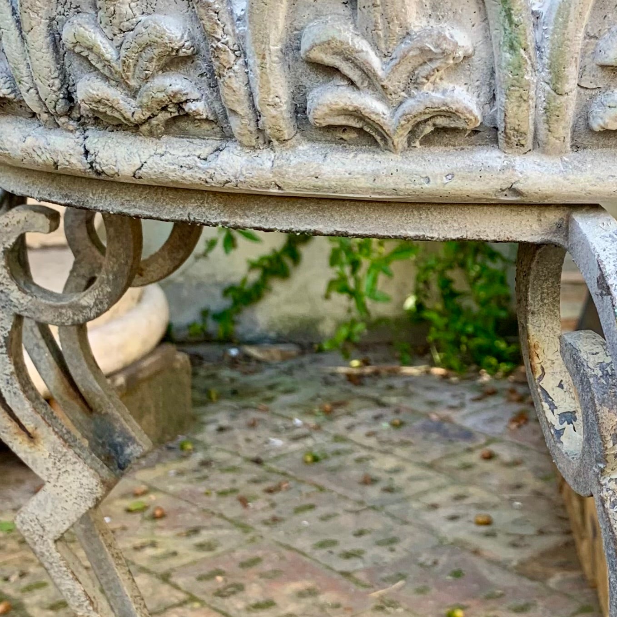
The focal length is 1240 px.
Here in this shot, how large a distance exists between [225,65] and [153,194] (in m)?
0.16

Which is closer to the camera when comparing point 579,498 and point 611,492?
point 611,492

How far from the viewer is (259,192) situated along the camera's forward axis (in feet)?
2.94

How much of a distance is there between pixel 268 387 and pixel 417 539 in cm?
110

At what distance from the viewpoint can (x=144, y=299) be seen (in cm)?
340

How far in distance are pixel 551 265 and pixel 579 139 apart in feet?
0.92

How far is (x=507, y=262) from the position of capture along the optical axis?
156 inches

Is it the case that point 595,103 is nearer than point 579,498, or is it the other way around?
point 595,103

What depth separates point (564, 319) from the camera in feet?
10.1

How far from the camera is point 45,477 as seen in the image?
1344 millimetres

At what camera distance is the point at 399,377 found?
155 inches

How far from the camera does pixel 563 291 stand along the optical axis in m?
3.45

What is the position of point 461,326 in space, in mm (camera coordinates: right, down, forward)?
(492, 58, 3954)

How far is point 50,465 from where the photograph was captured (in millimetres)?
1321

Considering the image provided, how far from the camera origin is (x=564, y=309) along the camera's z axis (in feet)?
9.89

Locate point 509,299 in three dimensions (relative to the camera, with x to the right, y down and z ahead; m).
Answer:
(0.66, -0.03, 4.01)

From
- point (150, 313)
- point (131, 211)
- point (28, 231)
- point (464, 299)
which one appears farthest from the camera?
point (464, 299)

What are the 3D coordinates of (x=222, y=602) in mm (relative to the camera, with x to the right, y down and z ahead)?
(-174, 603, 2555)

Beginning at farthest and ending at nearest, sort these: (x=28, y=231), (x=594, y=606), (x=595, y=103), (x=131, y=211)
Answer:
(x=594, y=606)
(x=28, y=231)
(x=131, y=211)
(x=595, y=103)

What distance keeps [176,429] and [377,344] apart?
972 mm

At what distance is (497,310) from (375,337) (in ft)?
1.47

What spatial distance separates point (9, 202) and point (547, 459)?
2214mm

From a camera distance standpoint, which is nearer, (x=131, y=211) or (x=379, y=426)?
(x=131, y=211)
